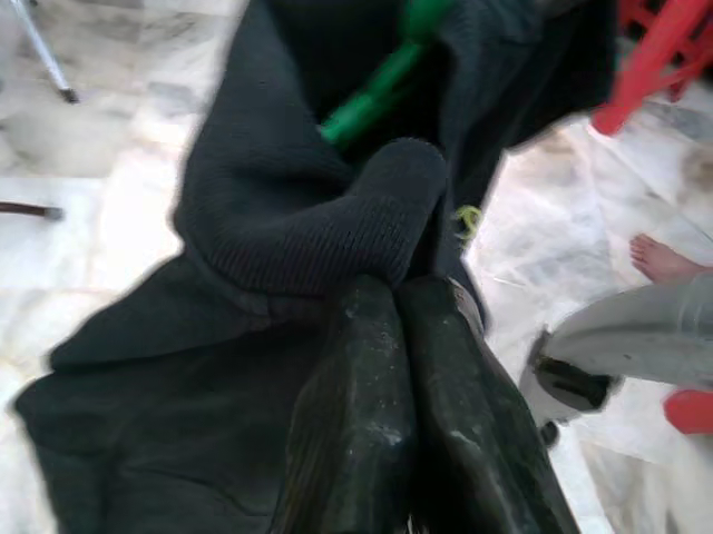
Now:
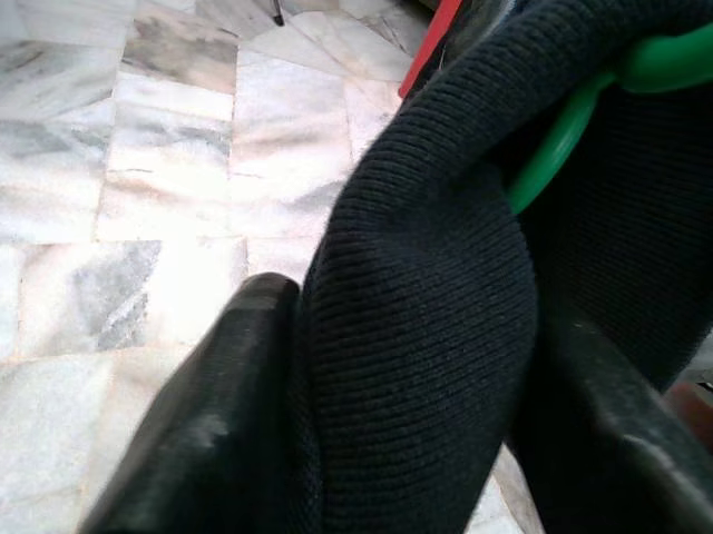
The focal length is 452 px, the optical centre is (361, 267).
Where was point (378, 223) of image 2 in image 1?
moved
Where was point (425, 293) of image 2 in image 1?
moved
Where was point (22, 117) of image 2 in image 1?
[173, 79]
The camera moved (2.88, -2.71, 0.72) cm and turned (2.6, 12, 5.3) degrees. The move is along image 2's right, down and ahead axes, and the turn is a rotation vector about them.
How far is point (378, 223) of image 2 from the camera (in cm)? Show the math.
Same point in image 1: it moved, so can't triangulate
Depth ≈ 6.1 cm
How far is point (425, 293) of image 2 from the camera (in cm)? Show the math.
Same point in image 1: it moved, so can't triangulate
Depth ≈ 6.1 cm
